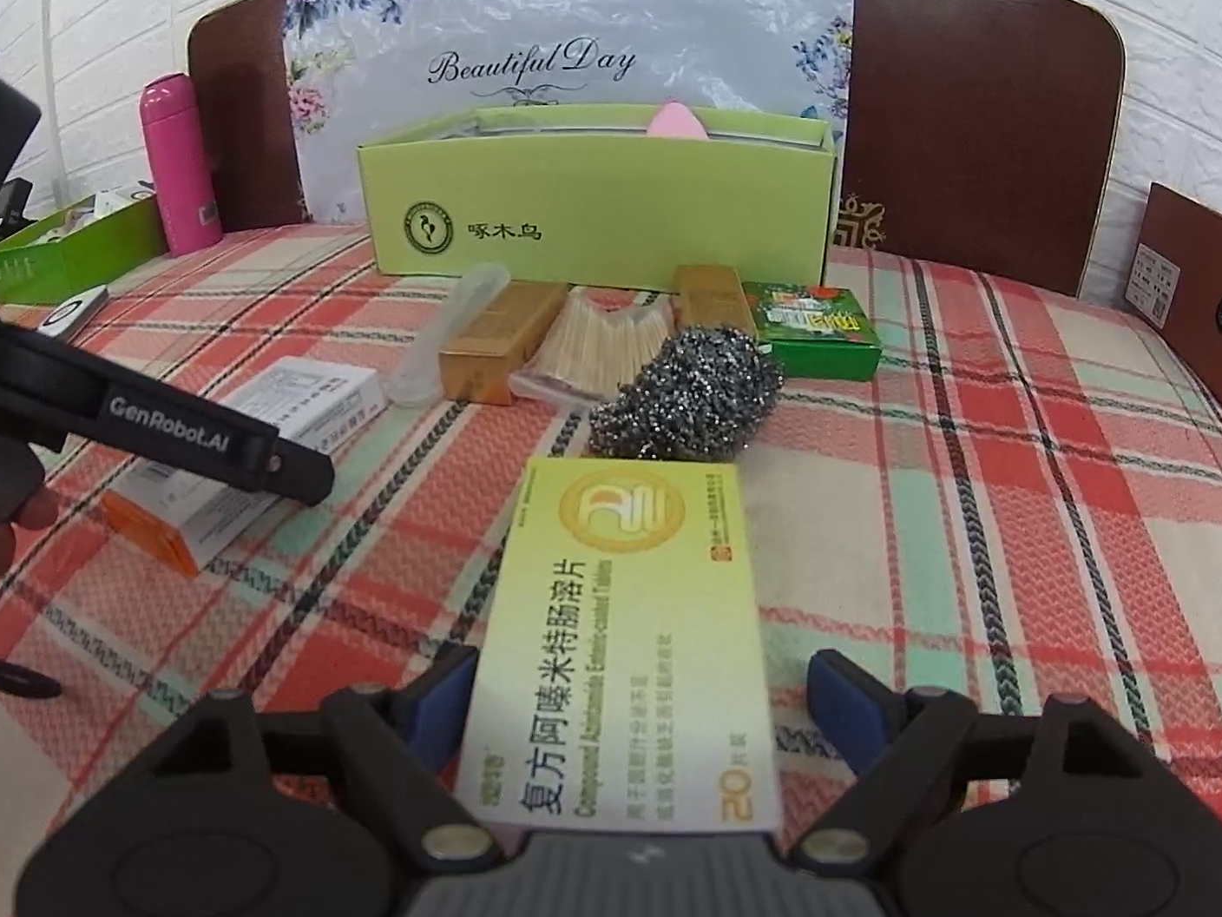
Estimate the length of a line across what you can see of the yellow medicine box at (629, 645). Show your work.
Physical span ≈ 6.6 cm
Edges: (485, 641), (763, 650)
Span in the image = sqrt((763 - 485)^2 + (650 - 641)^2) = 278 px
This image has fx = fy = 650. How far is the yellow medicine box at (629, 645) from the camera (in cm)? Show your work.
Distance from the camera = focal length * physical span / span in the image = 650 * 6.6 / 278 = 15.4 cm
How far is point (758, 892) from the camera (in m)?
0.050
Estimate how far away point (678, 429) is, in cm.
21.4
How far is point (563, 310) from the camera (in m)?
0.292
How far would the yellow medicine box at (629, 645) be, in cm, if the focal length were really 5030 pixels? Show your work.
Distance from the camera = focal length * physical span / span in the image = 5030 * 6.6 / 278 = 119.4 cm
